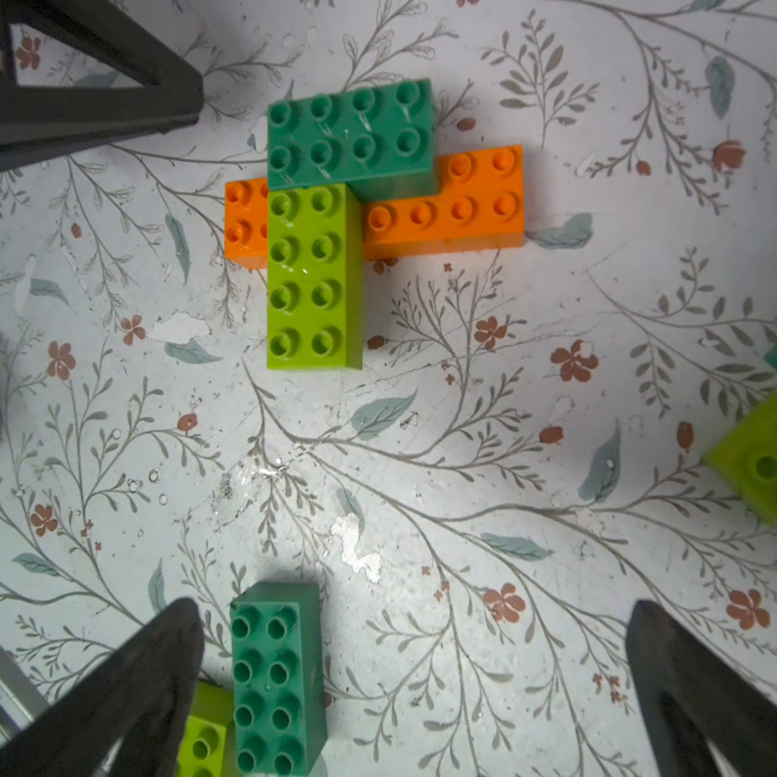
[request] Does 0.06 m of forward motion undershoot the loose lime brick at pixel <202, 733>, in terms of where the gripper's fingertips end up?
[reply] No.
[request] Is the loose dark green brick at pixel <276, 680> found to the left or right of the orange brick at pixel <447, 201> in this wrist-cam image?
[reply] Left.
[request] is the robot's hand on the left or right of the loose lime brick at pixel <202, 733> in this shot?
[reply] Right.
